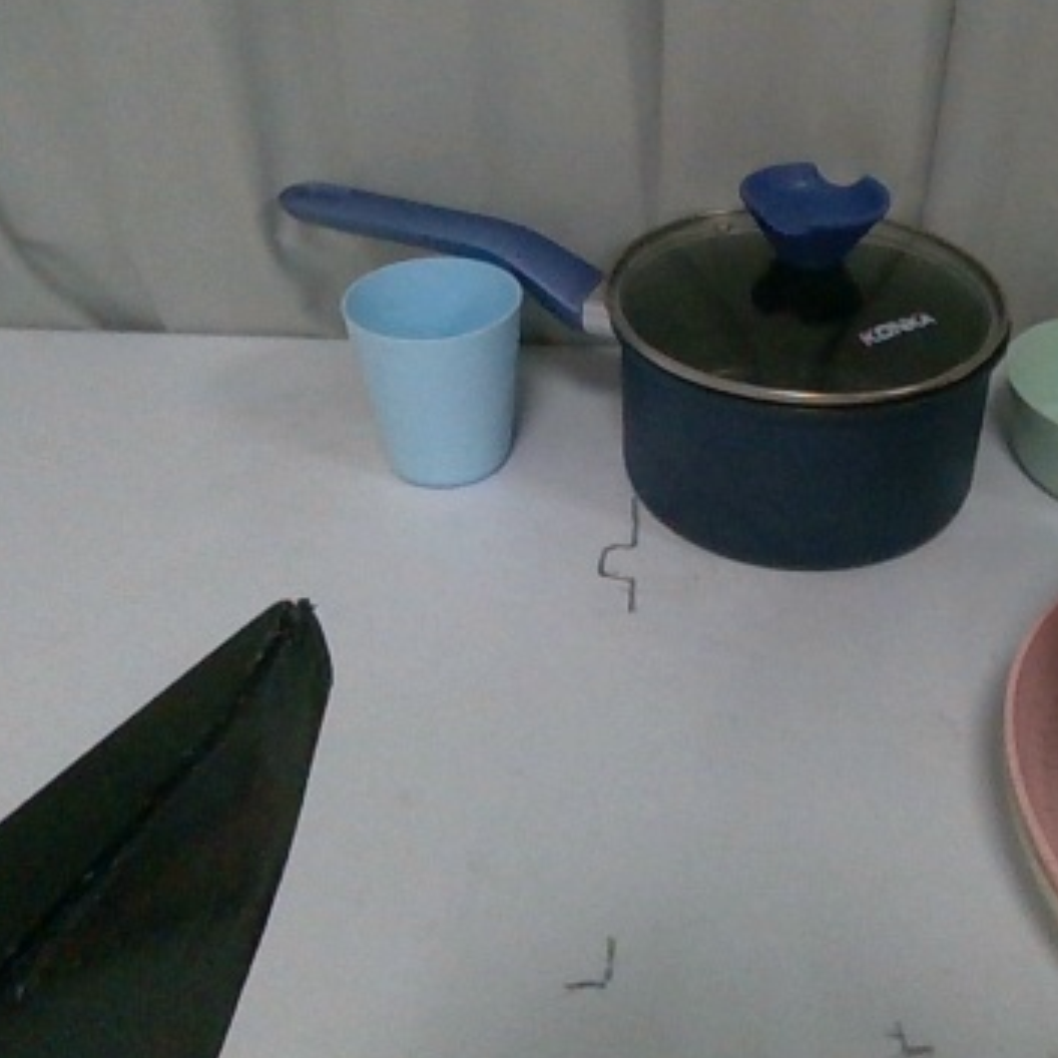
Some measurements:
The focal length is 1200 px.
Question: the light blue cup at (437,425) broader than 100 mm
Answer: no

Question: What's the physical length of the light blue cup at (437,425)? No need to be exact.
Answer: 103 mm

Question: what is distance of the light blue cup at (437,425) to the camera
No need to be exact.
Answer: 520 mm

